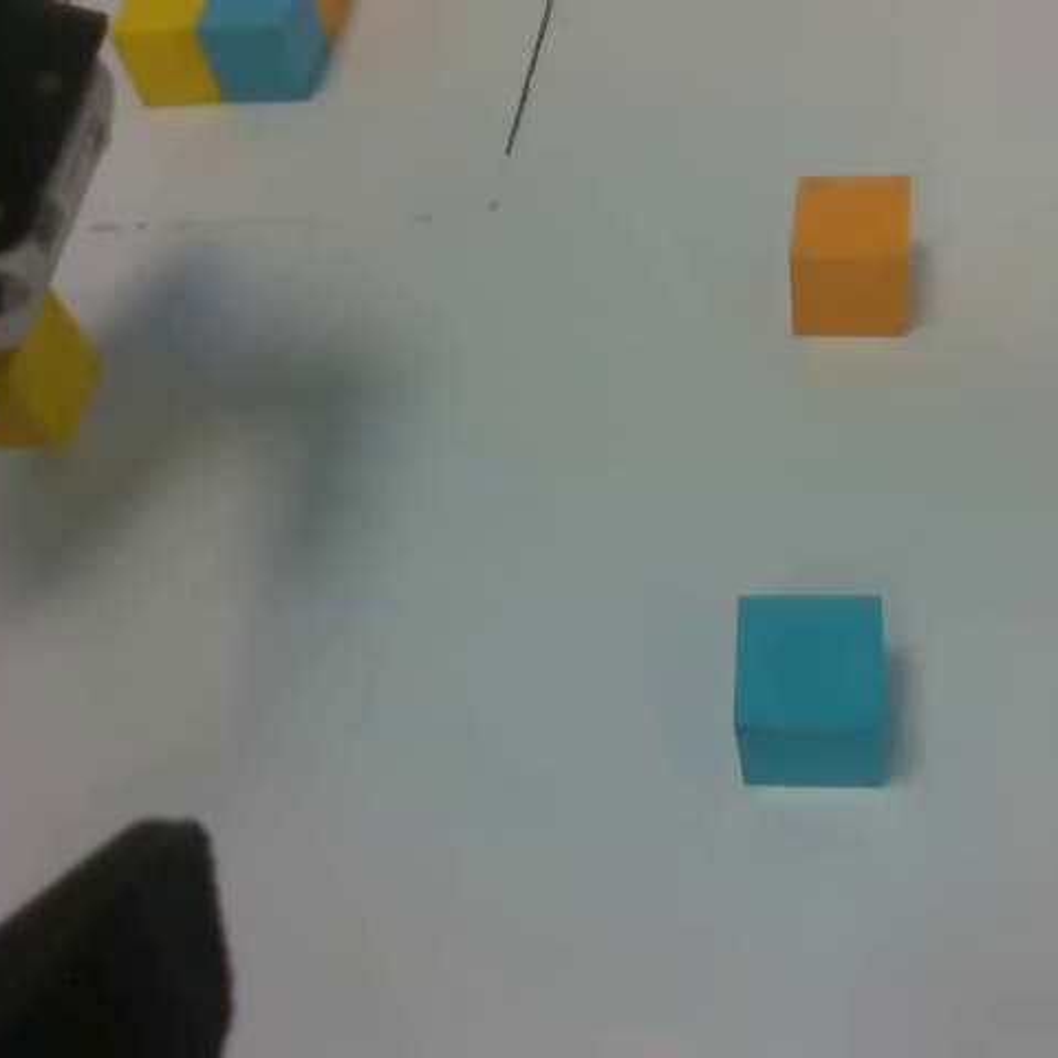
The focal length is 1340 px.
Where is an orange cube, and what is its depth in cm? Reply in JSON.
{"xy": [854, 258], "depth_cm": 45.8}
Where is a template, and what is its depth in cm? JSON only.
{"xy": [228, 45], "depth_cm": 58.0}
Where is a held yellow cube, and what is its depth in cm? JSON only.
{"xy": [27, 382], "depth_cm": 40.1}
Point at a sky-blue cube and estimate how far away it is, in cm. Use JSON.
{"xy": [814, 691], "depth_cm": 35.7}
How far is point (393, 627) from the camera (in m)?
0.426
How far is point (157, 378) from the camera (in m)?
0.504
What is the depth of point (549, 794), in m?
0.386
